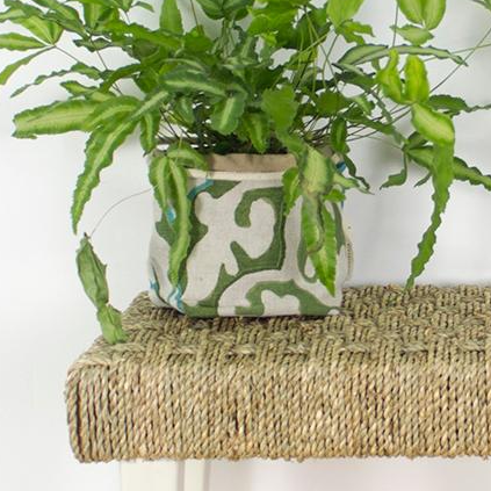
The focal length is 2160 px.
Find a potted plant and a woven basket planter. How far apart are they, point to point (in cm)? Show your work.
Potted plant: at (269, 91), depth ≈ 163.6 cm
Woven basket planter: at (245, 247), depth ≈ 166.1 cm
Offset in the image plane ≈ 11.9 cm
Depth offset = 166.1 - 163.6 = 2.5 cm
Straight-line distance = √(offset in the image plane² + depth offset²) = √(11.9² + 2.5²) = 12.2 cm
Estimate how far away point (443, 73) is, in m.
1.782
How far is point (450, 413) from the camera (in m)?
1.581
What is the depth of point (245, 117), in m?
1.641
